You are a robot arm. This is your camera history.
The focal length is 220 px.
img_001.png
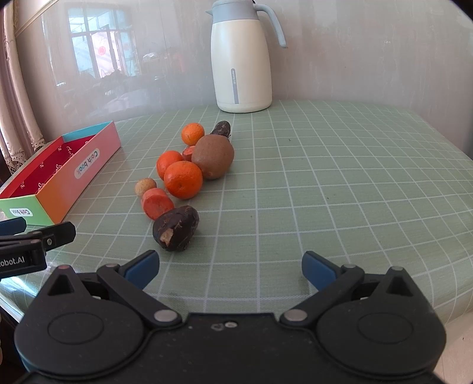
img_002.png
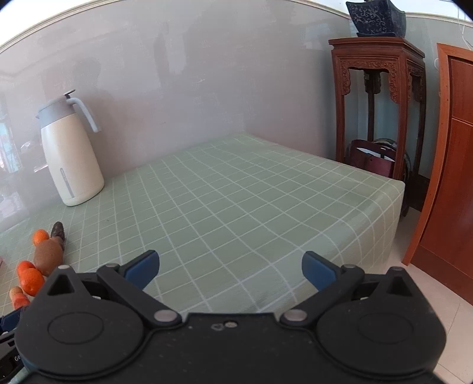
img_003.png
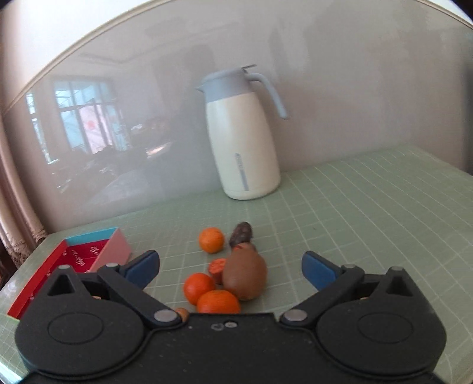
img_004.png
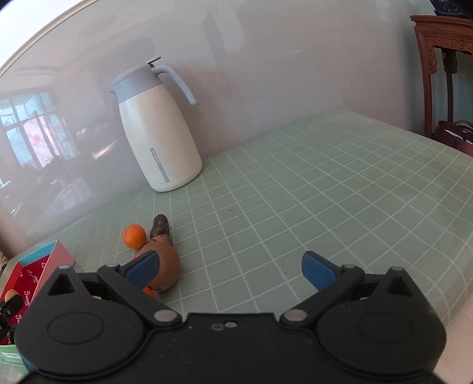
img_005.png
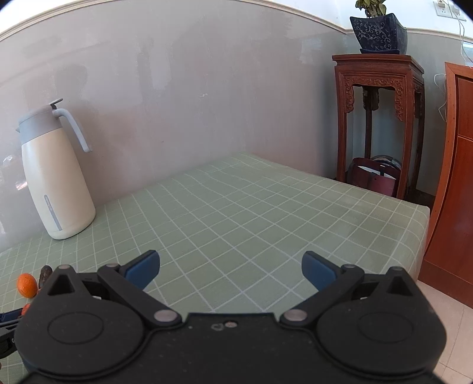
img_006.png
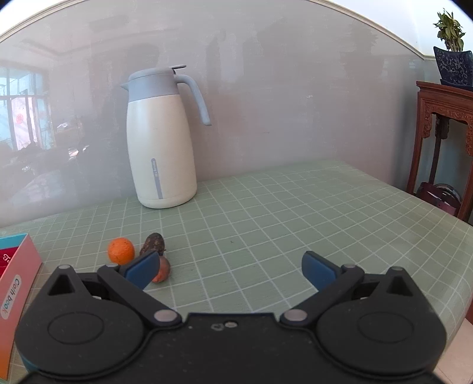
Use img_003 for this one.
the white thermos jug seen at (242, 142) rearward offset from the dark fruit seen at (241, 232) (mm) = 100
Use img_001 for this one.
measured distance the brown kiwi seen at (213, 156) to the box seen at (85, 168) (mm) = 220
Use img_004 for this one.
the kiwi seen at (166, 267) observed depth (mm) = 227
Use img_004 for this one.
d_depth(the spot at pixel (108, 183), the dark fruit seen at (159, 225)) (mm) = 228
